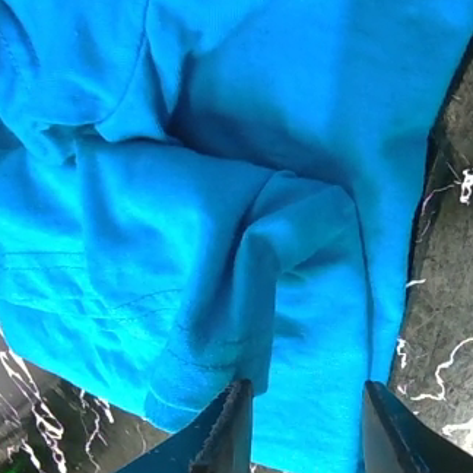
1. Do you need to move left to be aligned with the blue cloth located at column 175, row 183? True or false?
true
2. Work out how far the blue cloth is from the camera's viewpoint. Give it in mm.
149
